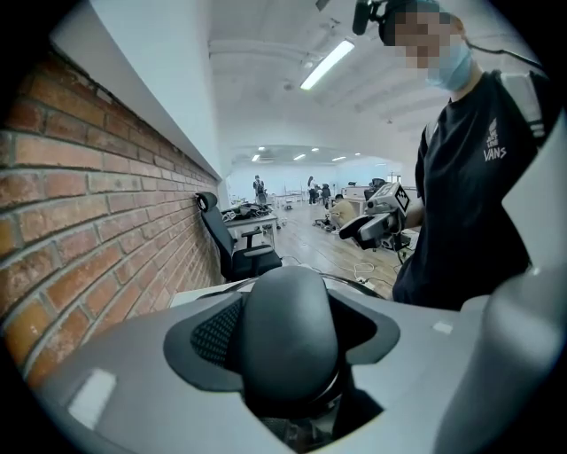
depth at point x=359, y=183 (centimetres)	453.3
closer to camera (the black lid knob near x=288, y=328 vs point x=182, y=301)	black lid knob near x=288, y=328
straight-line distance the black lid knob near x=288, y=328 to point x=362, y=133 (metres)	4.370
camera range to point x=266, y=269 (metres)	1.156
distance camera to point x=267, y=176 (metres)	5.175
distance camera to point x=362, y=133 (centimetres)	286.4
